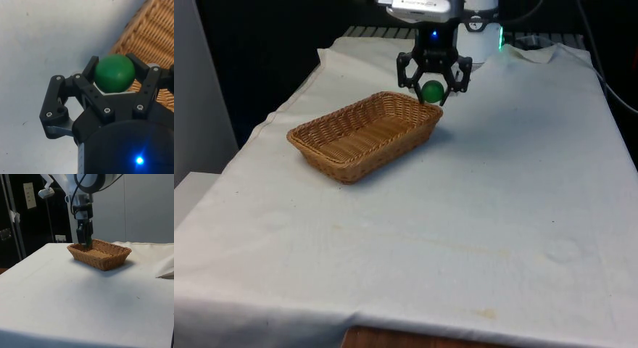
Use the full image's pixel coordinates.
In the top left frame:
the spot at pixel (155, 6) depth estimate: 26cm
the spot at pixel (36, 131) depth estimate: 50cm
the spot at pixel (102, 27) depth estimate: 35cm
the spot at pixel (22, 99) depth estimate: 44cm
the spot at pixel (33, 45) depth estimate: 36cm
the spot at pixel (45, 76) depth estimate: 40cm
